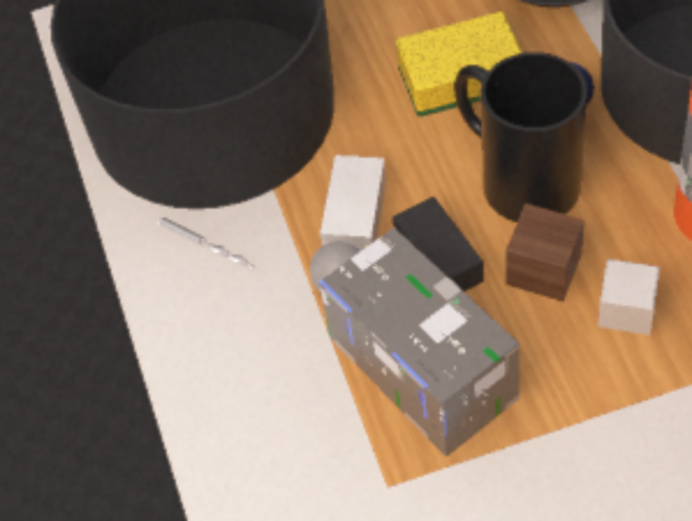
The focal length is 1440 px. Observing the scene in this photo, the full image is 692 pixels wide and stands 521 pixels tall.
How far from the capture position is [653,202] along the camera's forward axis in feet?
3.376

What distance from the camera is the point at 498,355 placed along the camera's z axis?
34.97 inches

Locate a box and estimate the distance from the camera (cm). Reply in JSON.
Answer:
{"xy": [440, 241], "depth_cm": 99.3}

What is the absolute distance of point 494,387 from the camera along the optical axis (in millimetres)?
910

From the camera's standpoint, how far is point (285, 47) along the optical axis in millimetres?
1141

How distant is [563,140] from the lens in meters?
0.956

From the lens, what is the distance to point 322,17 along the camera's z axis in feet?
3.319

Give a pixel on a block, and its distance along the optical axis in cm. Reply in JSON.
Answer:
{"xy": [355, 200], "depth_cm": 102.1}
